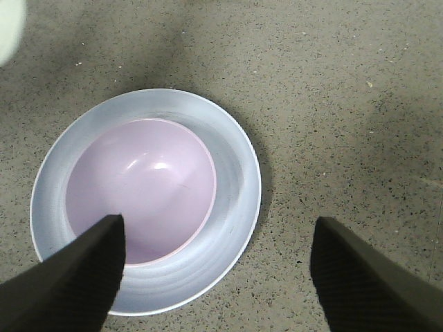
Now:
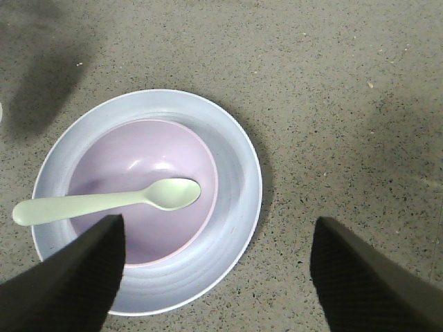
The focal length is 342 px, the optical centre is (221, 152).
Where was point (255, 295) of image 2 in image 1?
[254, 295]
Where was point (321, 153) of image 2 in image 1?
[320, 153]
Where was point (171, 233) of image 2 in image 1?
[170, 233]
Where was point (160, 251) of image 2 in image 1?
[159, 251]
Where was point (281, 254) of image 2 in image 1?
[280, 253]
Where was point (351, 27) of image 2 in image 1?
[351, 26]
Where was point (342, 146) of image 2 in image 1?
[341, 146]
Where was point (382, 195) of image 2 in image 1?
[381, 194]
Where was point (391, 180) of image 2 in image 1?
[390, 180]
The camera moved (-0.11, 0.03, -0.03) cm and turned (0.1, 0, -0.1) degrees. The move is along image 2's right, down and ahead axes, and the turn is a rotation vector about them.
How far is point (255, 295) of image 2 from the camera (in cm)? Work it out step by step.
In image 1: (254, 295)
Lens distortion: small
With the camera's turn undone = (254, 295) rotated by (-0.1, 0, 0.1) degrees = (254, 296)
Shift in x = 254 - 255 = -1 px, too small to triangulate
Depth by eye: about 31.1 cm
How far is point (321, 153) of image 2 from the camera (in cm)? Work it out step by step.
In image 1: (320, 153)
Lens distortion: small
With the camera's turn undone = (320, 153) rotated by (-0.1, 0, 0.1) degrees = (320, 154)
Shift in x = 320 - 321 = -1 px, too small to triangulate
Depth by eye: about 36.3 cm
